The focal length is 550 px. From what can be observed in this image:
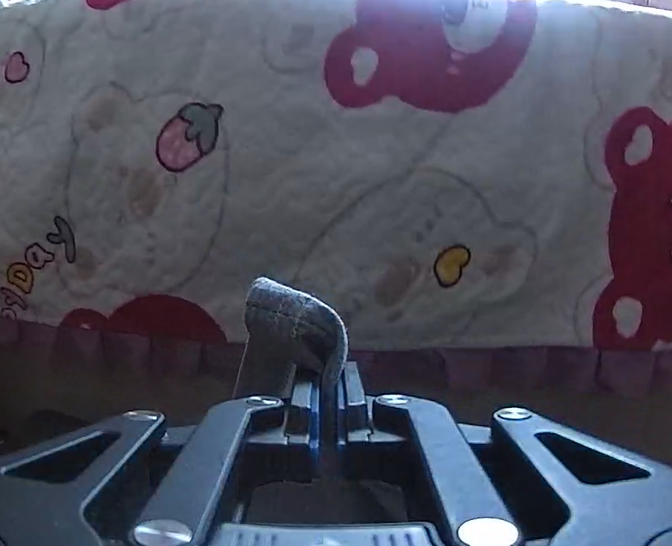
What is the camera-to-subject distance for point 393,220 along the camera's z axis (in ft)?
1.68

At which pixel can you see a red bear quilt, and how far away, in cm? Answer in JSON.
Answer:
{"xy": [390, 143], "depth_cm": 49.8}

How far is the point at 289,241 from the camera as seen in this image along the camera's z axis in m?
0.53

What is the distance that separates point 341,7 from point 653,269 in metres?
0.40

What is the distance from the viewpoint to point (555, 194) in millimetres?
493

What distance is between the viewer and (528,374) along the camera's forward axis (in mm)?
535

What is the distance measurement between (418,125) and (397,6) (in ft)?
0.39

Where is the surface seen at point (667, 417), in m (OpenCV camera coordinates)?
(0.368, 0.157, 0.518)

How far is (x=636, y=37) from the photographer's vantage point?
0.45 m

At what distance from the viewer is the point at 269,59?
1.638ft

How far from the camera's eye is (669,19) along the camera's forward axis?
1.444 feet

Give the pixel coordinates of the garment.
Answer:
(289, 332)

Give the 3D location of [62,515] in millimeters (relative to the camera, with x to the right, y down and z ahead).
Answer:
(-37, 33, 63)

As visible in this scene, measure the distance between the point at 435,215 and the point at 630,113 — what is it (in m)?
0.22

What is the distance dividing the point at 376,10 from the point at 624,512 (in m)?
0.50

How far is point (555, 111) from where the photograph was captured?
1.566 ft
